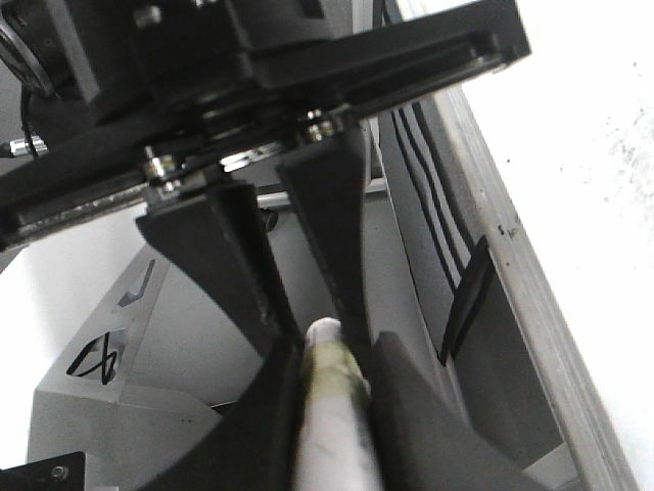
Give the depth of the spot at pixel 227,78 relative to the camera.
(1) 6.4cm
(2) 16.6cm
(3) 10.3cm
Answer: (3) 10.3cm
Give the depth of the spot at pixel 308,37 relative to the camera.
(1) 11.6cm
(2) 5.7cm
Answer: (1) 11.6cm
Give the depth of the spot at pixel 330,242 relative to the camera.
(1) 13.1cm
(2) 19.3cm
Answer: (1) 13.1cm
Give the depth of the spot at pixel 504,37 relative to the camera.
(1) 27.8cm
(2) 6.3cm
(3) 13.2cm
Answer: (3) 13.2cm
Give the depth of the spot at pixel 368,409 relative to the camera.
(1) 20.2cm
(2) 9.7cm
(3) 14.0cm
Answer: (2) 9.7cm
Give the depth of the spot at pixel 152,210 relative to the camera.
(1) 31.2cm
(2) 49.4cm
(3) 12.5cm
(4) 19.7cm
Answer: (3) 12.5cm
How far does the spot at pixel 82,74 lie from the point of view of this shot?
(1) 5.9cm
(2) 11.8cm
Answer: (2) 11.8cm
